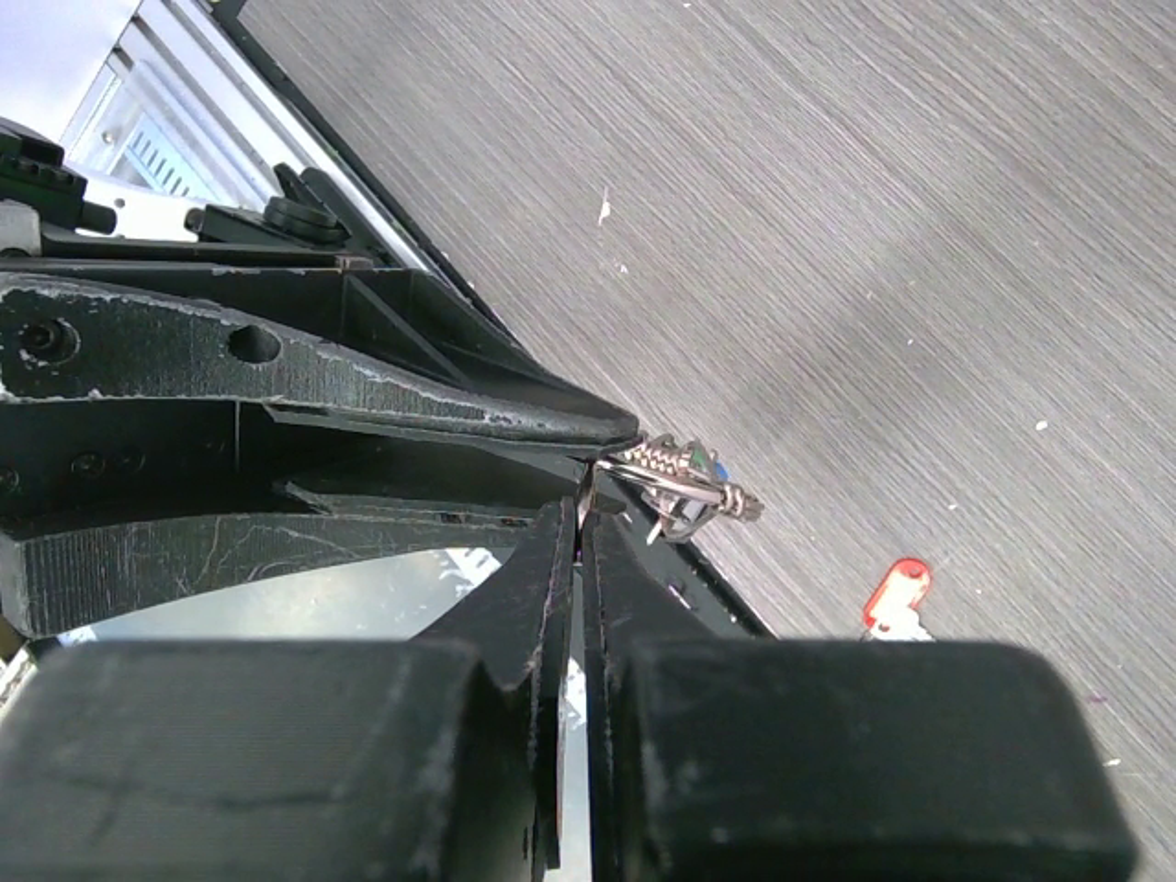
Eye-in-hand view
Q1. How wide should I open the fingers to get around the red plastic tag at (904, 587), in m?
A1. 0.024 meters

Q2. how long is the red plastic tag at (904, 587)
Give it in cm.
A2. 4.1 centimeters

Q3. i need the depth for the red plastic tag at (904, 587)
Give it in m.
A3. 0.407 meters

